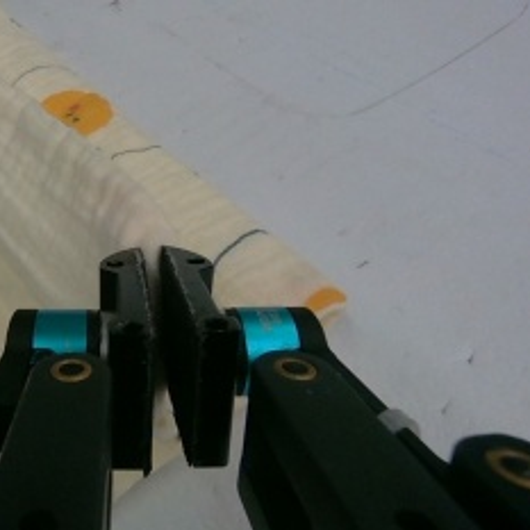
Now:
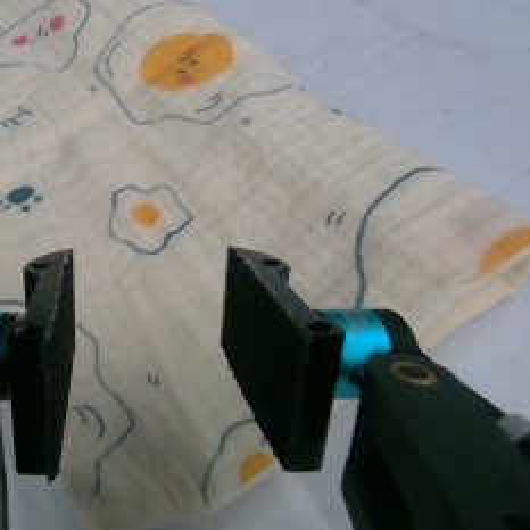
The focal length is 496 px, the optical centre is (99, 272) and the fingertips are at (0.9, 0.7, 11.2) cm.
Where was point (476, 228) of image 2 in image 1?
[299, 283]
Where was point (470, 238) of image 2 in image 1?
[293, 290]
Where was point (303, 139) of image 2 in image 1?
[169, 193]
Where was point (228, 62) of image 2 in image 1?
[107, 120]
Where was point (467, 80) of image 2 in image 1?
[304, 142]
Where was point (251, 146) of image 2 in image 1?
[127, 194]
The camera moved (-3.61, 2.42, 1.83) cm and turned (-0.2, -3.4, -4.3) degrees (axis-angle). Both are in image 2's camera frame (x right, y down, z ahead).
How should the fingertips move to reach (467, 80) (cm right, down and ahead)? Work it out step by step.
Same point in image 1: (304, 142)
Lens distortion: small
Without the rotation = (304, 142) rotated by (0.2, 3.4, 4.3) degrees = (349, 154)
Disparity in x = 349 − 467 = -118 px
Pixels from centre = 349 − 99 = 250 px
Depth = (focal length × move right − pixels from centre × move ahead) / disparity = (496 × (-3.61) − 250 × 1.83) / (-118) = (-1790.56 − 457.5) / (-118) = -2248.06 / (-118) = 19.1 cm
Right of the camera ≈ 14.3 cm
Down from the camera ≈ -7.5 cm
From the fingertips = (right, down, depth) − fingertips = (14.3, -7.5, 19.1) − (0.9, 0.7, 11.2) = (13.4, -8.2, 7.9) cm
Would the fingertips close on that exact spot? no
